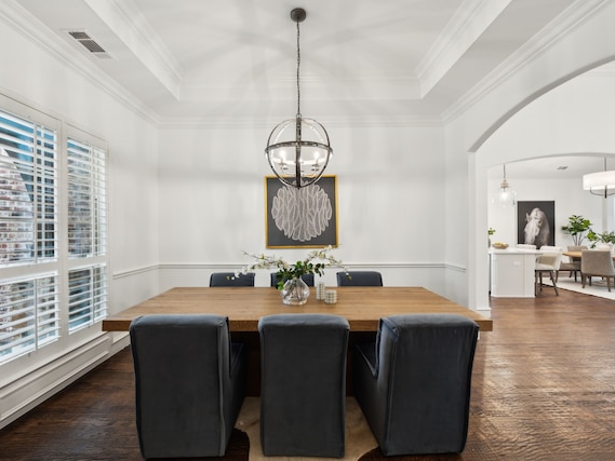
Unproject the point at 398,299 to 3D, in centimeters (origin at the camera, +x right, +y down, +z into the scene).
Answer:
(71, 54, 273)

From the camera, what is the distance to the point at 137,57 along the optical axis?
9.93ft

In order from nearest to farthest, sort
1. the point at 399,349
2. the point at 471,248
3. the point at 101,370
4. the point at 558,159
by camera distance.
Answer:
the point at 399,349
the point at 101,370
the point at 471,248
the point at 558,159

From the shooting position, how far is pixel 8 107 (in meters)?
2.26

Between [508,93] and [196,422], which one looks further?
[508,93]

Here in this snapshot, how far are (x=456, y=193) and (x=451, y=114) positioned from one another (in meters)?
1.00

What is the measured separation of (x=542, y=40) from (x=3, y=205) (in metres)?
4.02

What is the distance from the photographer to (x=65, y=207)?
2792 millimetres

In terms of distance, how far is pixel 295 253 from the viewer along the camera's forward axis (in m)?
4.72

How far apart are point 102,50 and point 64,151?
911 millimetres

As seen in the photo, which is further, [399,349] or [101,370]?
[101,370]

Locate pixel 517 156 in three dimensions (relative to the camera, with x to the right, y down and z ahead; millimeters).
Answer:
(3014, -1073, 5034)

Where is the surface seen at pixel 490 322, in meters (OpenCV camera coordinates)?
(1.11, 0.56, 2.12)

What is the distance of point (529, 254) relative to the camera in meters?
6.57

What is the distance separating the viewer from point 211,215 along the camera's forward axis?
4716 millimetres

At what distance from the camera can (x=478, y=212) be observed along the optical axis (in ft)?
16.0

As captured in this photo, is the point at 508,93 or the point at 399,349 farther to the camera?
the point at 508,93

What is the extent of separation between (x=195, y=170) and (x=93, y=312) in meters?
2.25

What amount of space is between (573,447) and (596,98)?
446cm

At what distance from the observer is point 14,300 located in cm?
229

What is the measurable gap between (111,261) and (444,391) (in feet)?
10.6

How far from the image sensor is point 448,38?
3.19 m

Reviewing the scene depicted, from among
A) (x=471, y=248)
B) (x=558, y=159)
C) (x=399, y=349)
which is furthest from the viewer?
(x=558, y=159)
